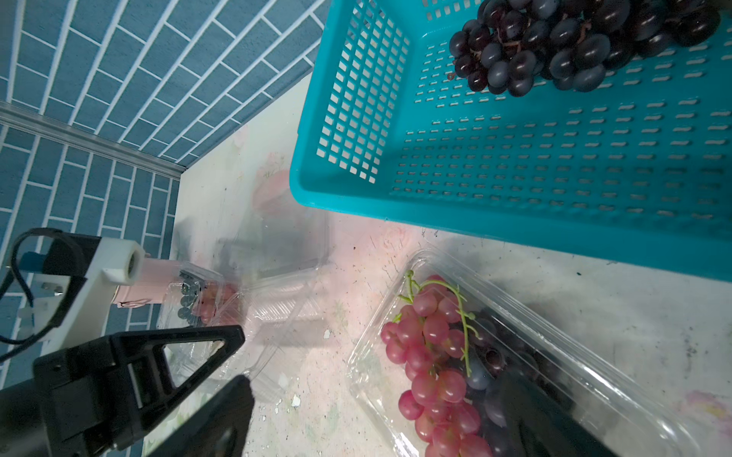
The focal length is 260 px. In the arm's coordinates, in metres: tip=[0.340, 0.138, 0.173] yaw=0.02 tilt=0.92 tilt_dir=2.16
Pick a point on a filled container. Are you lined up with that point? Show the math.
Filled container: pixel (488, 358)
Spot straight below the gripper: (453, 351)
Gap right in the image ≈ 0.020 m
Gap up in the image ≈ -0.003 m
Image right, in the arm's axes = (cos(yaw), sin(yaw)) = (cos(0.02), sin(0.02)) = (1.000, 0.020)
Image up, in the arm's axes = (-sin(yaw), cos(yaw)) = (-0.020, 1.000)
Move = gap right × image right + gap up × image up = 0.020 × (1.000, 0.020) + (-0.003) × (-0.020, 1.000) = (0.020, -0.003) m
Goal = tip + move = (0.340, 0.138) + (0.020, -0.003) = (0.360, 0.135) m
Length of the move = √(0.020² + (-0.003)²) = 0.02022 m
Lined up (within 0.02 m)? 0.02022 ≥ 0.02, so no
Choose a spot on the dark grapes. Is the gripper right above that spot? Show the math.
Dark grapes: pixel (575, 47)
Spot straight below the gripper: (453, 351)
Gap right in the image ≈ 0.098 m
Gap up in the image ≈ 0.197 m
Image right, in the arm's axes = (cos(yaw), sin(yaw)) = (cos(0.02), sin(0.02)) = (1.000, 0.020)
Image up, in the arm's axes = (-sin(yaw), cos(yaw)) = (-0.020, 1.000)
Move = gap right × image right + gap up × image up = 0.098 × (1.000, 0.020) + 0.197 × (-0.020, 1.000) = (0.094, 0.199) m
Goal = tip + move = (0.340, 0.138) + (0.094, 0.199) = (0.434, 0.337) m
Length of the move = √(0.094² + 0.199²) = 0.220 m
Lined up (within 0.02 m)? 0.220 ≥ 0.02, so no
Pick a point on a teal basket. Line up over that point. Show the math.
Teal basket: pixel (515, 178)
Spot straight below the gripper: (453, 351)
Gap right in the image ≈ 0.047 m
Gap up in the image ≈ 0.131 m
Image right, in the arm's axes = (cos(yaw), sin(yaw)) = (cos(0.02), sin(0.02)) = (1.000, 0.020)
Image up, in the arm's axes = (-sin(yaw), cos(yaw)) = (-0.020, 1.000)
Move = gap right × image right + gap up × image up = 0.047 × (1.000, 0.020) + 0.131 × (-0.020, 1.000) = (0.044, 0.132) m
Goal = tip + move = (0.340, 0.138) + (0.044, 0.132) = (0.384, 0.270) m
Length of the move = √(0.044² + 0.132²) = 0.139 m
Lined up to begin with (within 0.02 m)? 0.139 ≥ 0.02, so no
